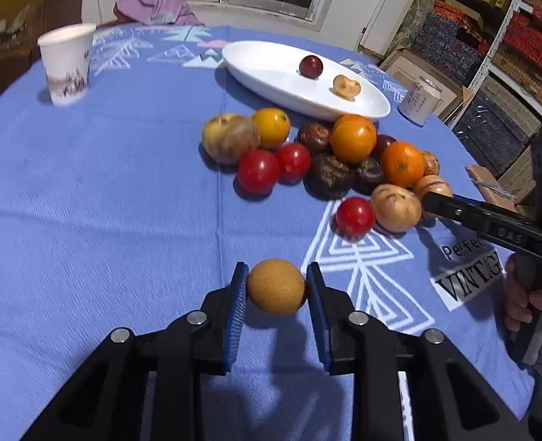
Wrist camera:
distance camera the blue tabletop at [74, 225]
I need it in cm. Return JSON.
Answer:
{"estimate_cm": 13.0}
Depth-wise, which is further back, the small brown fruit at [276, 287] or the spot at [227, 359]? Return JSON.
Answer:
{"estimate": "small brown fruit at [276, 287]"}
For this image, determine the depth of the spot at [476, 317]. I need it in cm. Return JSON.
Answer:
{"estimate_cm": 16.2}
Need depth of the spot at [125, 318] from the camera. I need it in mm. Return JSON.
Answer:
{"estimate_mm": 111}
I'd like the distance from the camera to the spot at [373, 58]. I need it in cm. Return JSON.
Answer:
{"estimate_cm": 135.3}
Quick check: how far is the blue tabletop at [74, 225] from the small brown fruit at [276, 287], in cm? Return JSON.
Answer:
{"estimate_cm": 13.6}
